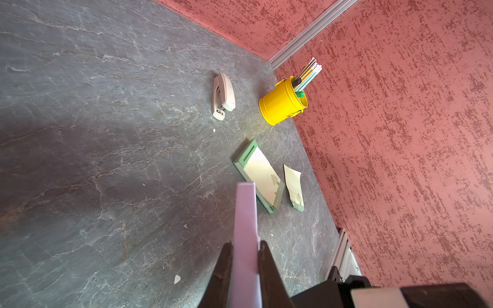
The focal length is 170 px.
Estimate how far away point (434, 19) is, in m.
0.499
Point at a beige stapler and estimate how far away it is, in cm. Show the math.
Location: (223, 94)
Edge pixels: (223, 73), (223, 119)
Apparent size = 119 - 73 = 46 px
True size ≈ 9.9 cm
Depth = focal length × true size / apparent size = 170 × 9.9 / 46 = 36.6 cm
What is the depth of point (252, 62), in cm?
61.7
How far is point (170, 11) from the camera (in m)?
0.387
